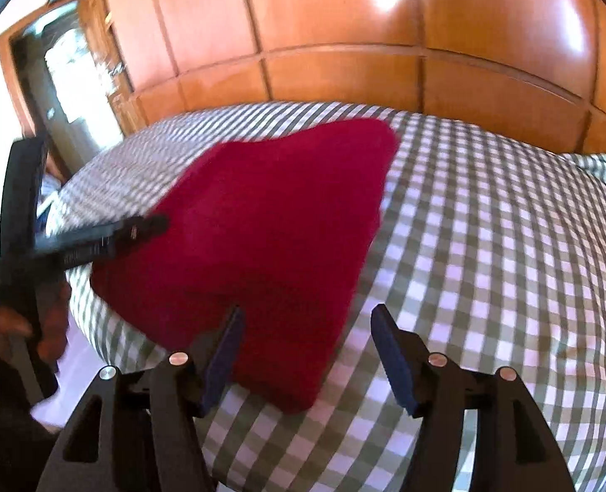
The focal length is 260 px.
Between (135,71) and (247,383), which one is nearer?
(247,383)

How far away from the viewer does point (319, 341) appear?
156 mm

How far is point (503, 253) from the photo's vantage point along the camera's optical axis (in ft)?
0.637

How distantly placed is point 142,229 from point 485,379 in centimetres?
21.4

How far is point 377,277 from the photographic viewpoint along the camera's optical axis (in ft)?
0.668

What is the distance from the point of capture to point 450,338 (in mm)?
159

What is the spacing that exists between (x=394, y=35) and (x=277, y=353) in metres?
0.566

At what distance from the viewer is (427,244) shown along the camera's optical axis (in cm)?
21.7

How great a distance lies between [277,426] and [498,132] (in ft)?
1.985

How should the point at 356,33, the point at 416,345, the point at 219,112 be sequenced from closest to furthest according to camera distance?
1. the point at 416,345
2. the point at 356,33
3. the point at 219,112

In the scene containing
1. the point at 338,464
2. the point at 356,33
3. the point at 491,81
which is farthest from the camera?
the point at 356,33

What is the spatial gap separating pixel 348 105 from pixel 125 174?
466 millimetres

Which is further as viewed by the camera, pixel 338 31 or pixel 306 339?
pixel 338 31

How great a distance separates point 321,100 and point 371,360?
1.975 feet

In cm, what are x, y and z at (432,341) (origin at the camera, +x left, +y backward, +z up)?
(-9.4, -16.1, -6.9)

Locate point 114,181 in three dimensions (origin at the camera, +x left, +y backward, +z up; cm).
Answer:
(38.9, -41.7, 13.3)

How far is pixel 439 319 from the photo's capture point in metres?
0.170

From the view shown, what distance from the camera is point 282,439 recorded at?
13.3cm

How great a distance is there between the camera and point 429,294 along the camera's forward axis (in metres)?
0.185

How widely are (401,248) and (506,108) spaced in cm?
43.9

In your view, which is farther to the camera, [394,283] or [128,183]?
[128,183]

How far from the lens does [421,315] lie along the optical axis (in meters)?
0.176

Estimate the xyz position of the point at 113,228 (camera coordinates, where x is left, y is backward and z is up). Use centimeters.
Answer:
(13.1, -14.3, 1.2)
